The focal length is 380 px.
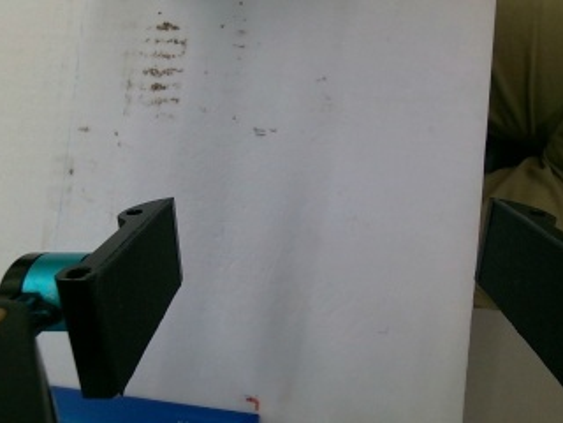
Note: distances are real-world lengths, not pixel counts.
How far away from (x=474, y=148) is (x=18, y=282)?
0.276 m

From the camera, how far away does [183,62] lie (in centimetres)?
27.7

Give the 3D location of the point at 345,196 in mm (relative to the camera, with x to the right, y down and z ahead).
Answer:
(46, -11, 269)

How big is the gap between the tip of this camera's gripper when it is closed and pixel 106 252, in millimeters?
60

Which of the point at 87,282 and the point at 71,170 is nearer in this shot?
the point at 87,282

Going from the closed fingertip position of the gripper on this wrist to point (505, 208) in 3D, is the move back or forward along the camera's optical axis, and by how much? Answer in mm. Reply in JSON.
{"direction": "back", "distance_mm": 20}

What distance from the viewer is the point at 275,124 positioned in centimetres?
27.3

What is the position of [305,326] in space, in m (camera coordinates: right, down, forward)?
(0.017, 0.080, 0.265)

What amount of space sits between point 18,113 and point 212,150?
0.142m

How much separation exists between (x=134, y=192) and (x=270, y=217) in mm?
97

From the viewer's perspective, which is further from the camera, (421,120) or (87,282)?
(421,120)

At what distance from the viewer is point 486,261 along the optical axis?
0.106 meters

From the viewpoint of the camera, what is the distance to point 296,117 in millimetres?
273

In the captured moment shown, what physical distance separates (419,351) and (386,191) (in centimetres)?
11.4

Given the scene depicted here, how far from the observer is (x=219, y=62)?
0.907 ft

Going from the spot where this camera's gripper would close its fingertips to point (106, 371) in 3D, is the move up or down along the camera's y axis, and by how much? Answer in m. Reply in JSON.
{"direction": "down", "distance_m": 0.023}

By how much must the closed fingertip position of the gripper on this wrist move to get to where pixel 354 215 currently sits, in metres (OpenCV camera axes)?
(0.038, -0.004, 0.155)

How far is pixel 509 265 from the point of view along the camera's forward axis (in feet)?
0.298

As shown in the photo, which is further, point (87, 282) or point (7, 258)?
point (7, 258)

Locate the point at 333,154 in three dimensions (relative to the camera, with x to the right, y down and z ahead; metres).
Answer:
(0.037, -0.041, 0.270)

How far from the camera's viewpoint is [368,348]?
0.263 meters

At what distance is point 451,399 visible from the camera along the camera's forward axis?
0.260m

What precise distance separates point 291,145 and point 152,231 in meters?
0.190

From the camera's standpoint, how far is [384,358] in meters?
0.262

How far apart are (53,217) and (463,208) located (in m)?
0.290
